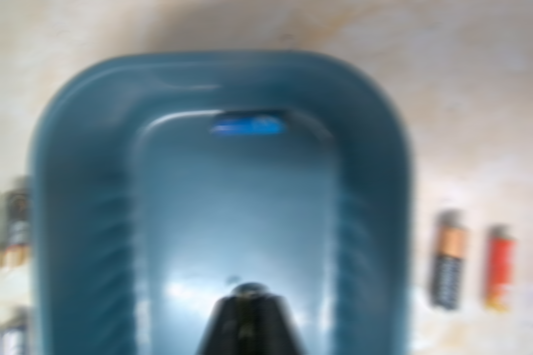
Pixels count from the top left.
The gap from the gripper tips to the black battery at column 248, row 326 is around 1.3 cm.
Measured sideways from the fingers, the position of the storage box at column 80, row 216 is 8.9 cm left.
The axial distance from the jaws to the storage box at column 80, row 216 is 5.3 cm.
